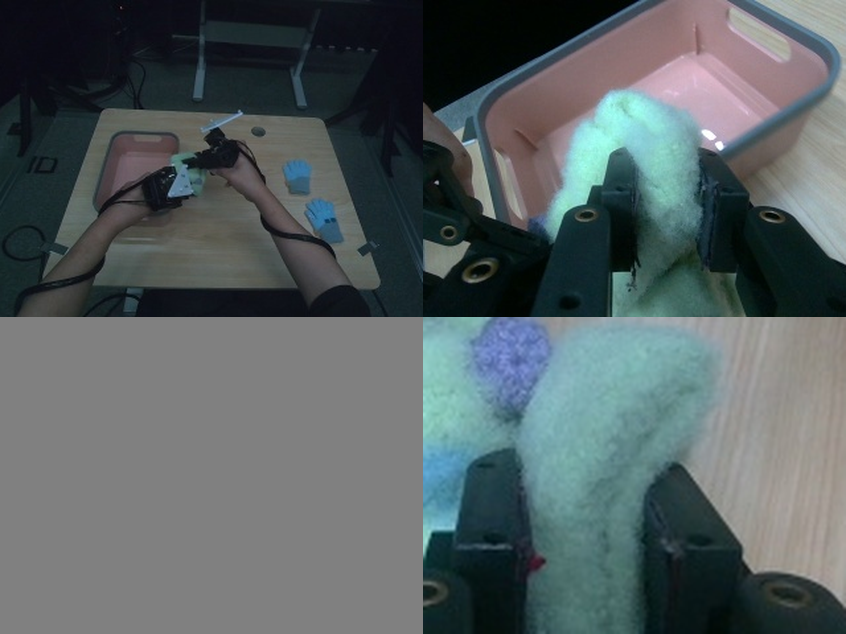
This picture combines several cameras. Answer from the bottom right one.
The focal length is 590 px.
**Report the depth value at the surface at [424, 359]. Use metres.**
Approx. 0.112 m.

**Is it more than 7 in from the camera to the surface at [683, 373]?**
Nope.

